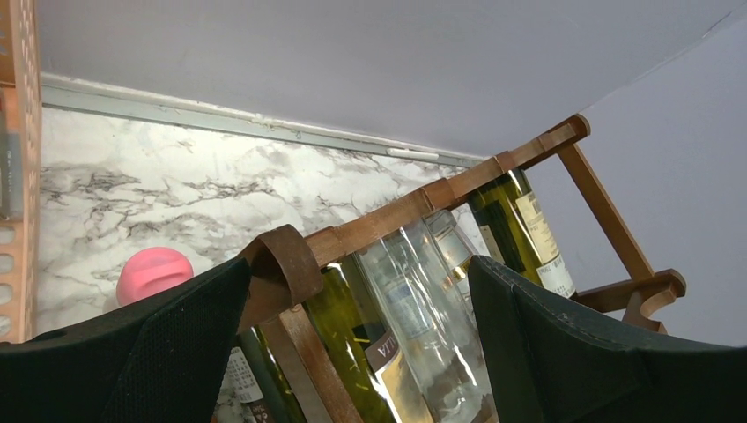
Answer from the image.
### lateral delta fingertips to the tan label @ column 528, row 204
right: 7 in

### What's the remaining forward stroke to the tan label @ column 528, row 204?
8 in

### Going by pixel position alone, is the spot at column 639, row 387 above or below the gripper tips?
below

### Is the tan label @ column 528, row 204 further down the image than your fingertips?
no

